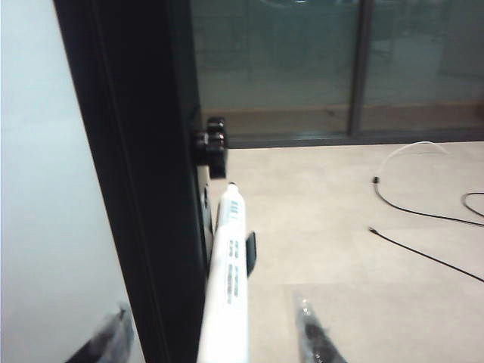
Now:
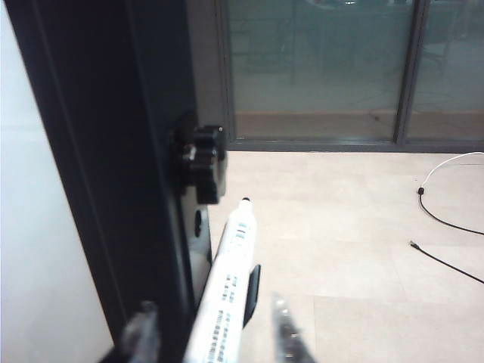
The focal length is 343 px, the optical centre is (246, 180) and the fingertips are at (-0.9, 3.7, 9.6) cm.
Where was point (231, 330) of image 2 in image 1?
[240, 277]
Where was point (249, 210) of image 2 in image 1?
[236, 191]
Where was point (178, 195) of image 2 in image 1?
[195, 172]
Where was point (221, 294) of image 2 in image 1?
[228, 252]
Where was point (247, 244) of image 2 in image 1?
[240, 217]
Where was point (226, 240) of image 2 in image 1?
[223, 214]
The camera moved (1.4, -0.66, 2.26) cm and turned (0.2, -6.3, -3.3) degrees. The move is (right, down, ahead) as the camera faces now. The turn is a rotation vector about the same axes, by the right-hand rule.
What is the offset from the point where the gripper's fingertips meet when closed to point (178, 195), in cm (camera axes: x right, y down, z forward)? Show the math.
Same point in image 1: (195, 172)
Lens distortion: small
Corrected for the turn = (195, 172) rotated by (-0.2, 6.3, 3.3) degrees = (234, 171)
Disparity in x = 234 − 178 = 56 px
Pixels from centre = 234 − 246 = -12 px
Depth = (focal length × move right − pixels from centre × move ahead) ÷ disparity = (343 × 1.4 − (-12) × 2.26) ÷ 56 = (480.2 − (-27.12)) ÷ 56 = 507.32 ÷ 56 = 9.1 cm
Right of the camera = (x − centre x) × depth ÷ focal length = (178 − 246) × 9.1 ÷ 343 = -1.8 cm
Down from the camera = (y − centre y) × depth ÷ focal length = (195 − 180) × 9.1 ÷ 343 = 0.4 cm
From the fingertips = (right, down, depth) − fingertips = (-1.8, 0.4, 9.1) − (-0.9, 3.7, 9.6) = (-0.9, -3.3, -0.5) cm
Between the fingers? no
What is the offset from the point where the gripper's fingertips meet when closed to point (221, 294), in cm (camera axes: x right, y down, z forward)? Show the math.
Same point in image 1: (228, 252)
Lens distortion: small
Corrected for the turn = (228, 252) rotated by (-0.2, 6.3, 3.3) degrees = (262, 253)
Disparity in x = 262 − 221 = 41 px
Pixels from centre = 262 − 246 = 16 px
Depth = (focal length × move right − pixels from centre × move ahead) ÷ disparity = (343 × 1.4 − 16 × 2.26) ÷ 41 = (480.2 − 36.16) ÷ 41 = 444.04 ÷ 41 = 10.8 cm
Right of the camera = (x − centre x) × depth ÷ focal length = (221 − 246) × 10.8 ÷ 343 = -0.8 cm
Down from the camera = (y − centre y) × depth ÷ focal length = (294 − 180) × 10.8 ÷ 343 = 3.6 cm
From the fingertips = (right, down, depth) − fingertips = (-0.8, 3.6, 10.8) − (-0.9, 3.7, 9.6) = (0.1, -0.1, 1.2) cm
Between the fingers? maybe
